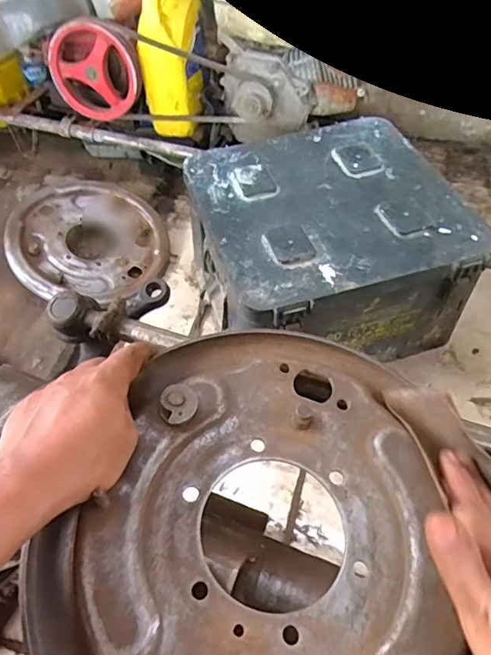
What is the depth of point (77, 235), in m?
0.924
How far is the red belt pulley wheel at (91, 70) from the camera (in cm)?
96.5
